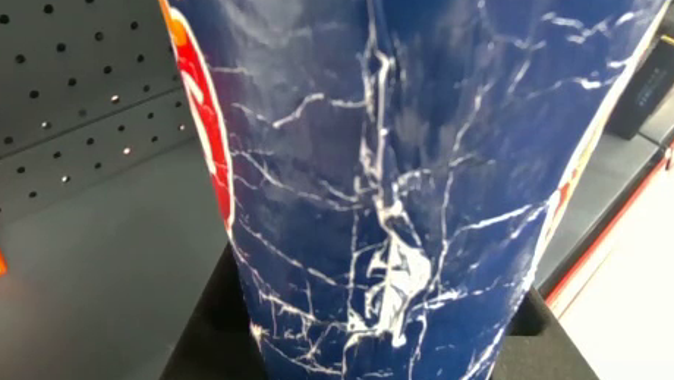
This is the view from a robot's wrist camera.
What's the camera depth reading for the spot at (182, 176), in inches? Approximately 15.2 in.
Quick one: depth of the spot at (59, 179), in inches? Approximately 13.1 in.
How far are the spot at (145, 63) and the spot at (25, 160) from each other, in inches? Approximately 4.0 in.
